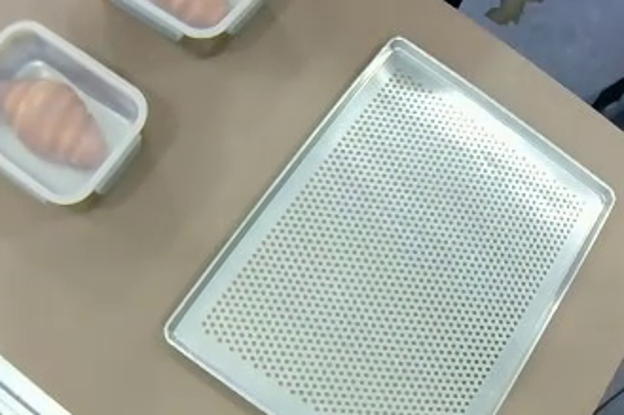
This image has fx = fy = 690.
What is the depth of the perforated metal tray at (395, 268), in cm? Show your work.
Real size ≈ 30.9 cm
Edges: (274, 181), (525, 362)
Size in the image = √((525 − 274)² + (362 − 181)²) = 309 px
Distance = focal length × real size ÷ size in the image = 690 × 30.9 ÷ 309 = 69.0 cm
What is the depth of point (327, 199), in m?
0.68
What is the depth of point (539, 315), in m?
0.69
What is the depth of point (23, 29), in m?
0.60
